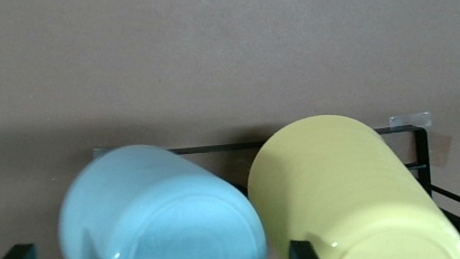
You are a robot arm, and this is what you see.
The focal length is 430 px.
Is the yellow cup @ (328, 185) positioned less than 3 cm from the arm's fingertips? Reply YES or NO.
NO
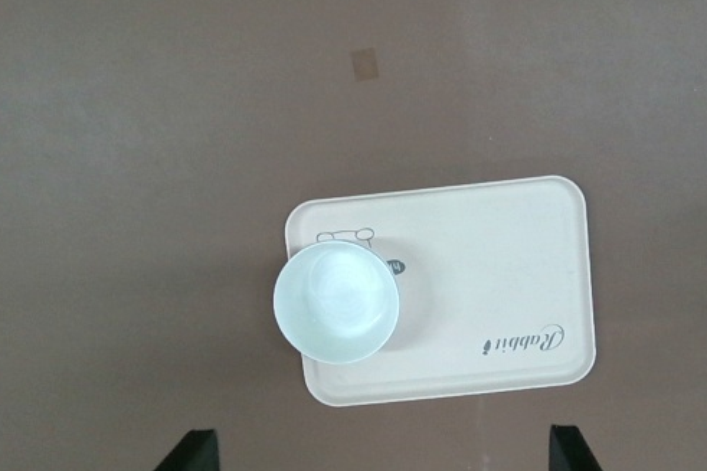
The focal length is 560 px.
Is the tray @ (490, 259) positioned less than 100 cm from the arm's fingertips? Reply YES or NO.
YES
